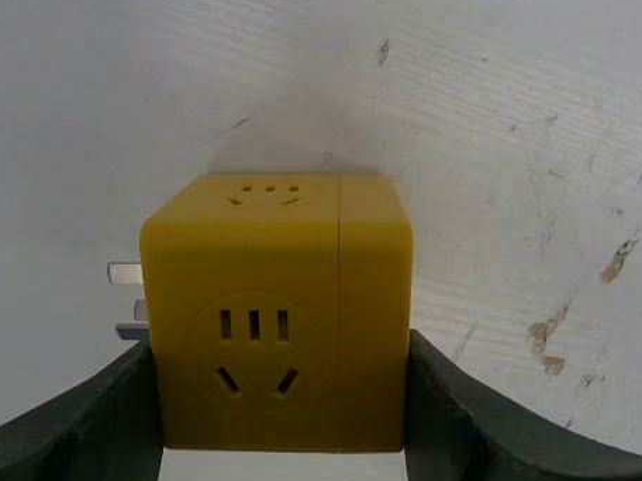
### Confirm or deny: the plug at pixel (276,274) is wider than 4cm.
Yes

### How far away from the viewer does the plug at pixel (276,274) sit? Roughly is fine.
12cm.

